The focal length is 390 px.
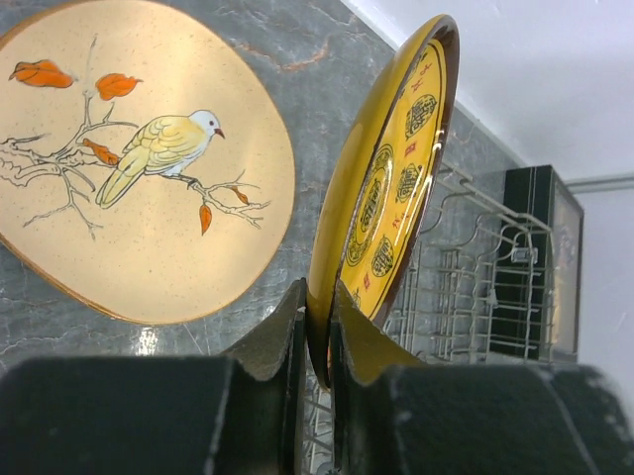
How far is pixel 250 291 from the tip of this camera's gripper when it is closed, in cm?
19.2

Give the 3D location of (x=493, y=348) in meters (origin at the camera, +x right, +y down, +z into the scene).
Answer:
(0.292, 0.187, 0.658)

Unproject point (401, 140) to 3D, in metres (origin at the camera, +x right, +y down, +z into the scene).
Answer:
(0.039, -0.049, 0.191)

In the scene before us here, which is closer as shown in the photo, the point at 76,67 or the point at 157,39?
the point at 76,67

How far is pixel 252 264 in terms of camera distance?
0.290 meters

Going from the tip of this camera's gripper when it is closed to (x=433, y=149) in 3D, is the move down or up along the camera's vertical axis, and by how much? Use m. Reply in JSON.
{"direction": "up", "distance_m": 0.067}

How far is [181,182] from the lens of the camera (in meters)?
0.269

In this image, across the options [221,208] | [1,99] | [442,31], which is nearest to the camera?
[442,31]

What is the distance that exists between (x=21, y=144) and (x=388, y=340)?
219 mm

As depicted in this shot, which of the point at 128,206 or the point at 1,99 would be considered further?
the point at 128,206

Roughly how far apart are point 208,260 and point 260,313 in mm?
84

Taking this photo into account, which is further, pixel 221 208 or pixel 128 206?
pixel 221 208

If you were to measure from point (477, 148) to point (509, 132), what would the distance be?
12.8 centimetres

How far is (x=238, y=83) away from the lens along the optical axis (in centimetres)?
28.8

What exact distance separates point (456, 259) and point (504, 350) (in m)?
0.197

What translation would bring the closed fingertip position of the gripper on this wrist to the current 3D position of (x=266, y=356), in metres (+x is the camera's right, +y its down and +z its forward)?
(-0.009, 0.005, -0.072)

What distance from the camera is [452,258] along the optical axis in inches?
22.53

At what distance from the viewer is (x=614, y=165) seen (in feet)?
2.715

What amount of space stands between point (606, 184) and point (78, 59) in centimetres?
102.7

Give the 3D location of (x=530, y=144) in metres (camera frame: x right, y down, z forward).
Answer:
(0.415, -0.188, 0.770)

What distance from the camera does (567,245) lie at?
75.9 cm

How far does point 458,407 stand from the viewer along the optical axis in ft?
0.103

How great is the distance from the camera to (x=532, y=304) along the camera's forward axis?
0.630m

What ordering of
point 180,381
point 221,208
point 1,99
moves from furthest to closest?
point 221,208, point 1,99, point 180,381

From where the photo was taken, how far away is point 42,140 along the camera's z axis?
0.210m

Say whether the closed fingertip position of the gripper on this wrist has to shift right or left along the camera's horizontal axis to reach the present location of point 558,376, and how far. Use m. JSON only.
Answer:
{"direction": "right", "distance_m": 0.022}
